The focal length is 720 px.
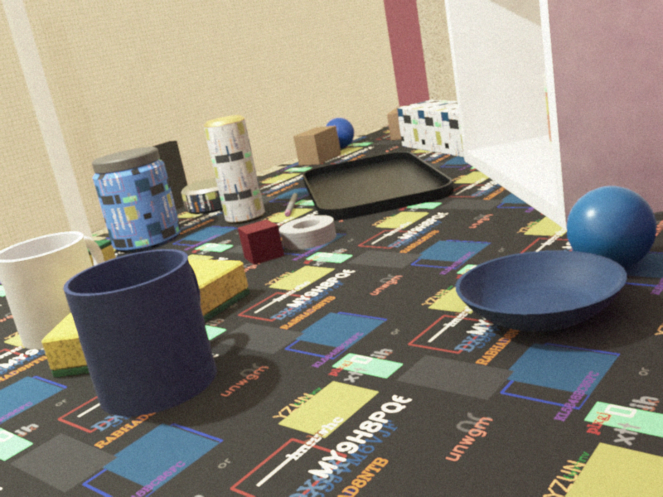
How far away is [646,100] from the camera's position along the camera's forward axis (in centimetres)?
65.3

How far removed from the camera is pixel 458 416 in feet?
1.357

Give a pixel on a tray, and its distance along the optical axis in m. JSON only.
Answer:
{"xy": [375, 185], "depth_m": 0.989}

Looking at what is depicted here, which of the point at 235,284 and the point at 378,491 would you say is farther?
the point at 235,284

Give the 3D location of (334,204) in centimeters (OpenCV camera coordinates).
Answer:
(0.4, -5.8, 92.8)

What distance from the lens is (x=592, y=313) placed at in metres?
0.469

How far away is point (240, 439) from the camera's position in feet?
1.417

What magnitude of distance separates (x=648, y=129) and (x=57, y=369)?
558mm

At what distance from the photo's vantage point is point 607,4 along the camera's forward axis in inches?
24.61

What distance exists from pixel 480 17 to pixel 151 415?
725 mm

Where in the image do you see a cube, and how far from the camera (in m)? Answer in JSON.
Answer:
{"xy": [261, 242], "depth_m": 0.751}

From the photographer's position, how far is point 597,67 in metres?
0.640

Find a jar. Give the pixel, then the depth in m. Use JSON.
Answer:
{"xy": [136, 200], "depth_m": 0.866}

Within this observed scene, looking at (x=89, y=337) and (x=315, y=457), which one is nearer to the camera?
(x=315, y=457)

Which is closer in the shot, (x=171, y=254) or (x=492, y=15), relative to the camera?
(x=171, y=254)

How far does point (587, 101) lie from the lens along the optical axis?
2.128ft

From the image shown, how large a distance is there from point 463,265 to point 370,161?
0.514 meters

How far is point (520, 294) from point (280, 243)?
0.961ft

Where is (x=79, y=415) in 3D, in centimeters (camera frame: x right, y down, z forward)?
(-17.6, 11.7, 50.0)

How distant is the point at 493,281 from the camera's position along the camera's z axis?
55.5cm

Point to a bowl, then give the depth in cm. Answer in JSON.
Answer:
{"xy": [541, 289], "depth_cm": 54.9}
